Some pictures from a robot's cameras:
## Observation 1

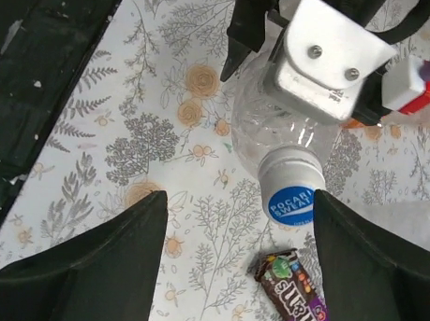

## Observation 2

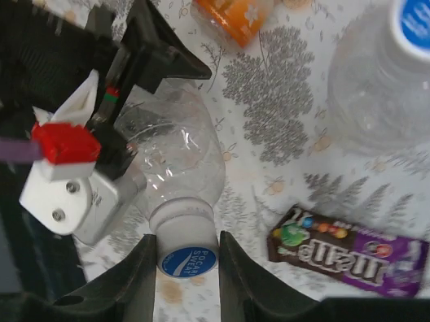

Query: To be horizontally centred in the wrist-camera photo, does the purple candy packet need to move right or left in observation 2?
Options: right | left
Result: left
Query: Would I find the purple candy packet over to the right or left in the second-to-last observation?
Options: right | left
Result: right
